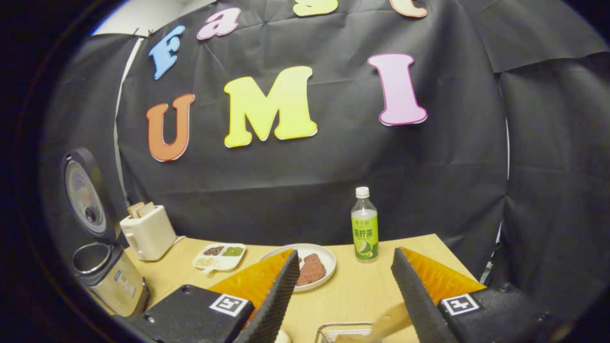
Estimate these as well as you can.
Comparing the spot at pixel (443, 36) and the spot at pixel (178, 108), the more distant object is the spot at pixel (178, 108).
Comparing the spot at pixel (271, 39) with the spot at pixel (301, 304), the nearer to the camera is the spot at pixel (301, 304).
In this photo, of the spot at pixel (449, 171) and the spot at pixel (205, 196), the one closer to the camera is the spot at pixel (449, 171).
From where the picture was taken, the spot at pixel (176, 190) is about 29.8 inches away.
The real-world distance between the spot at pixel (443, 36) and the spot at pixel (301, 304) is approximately 43.2 inches.
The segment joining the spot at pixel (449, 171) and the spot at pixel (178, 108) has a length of 44.5 inches.
